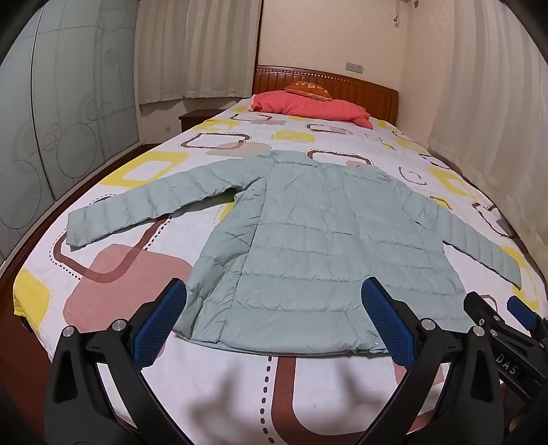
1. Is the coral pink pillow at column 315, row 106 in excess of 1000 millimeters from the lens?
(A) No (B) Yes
B
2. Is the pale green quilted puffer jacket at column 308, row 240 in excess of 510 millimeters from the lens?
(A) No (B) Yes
A
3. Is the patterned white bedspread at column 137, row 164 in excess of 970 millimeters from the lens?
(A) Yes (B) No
B
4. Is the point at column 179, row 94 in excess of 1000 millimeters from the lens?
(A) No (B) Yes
B
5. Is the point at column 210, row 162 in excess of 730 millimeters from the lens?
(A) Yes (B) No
B
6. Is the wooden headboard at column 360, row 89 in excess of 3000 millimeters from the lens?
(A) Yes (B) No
B
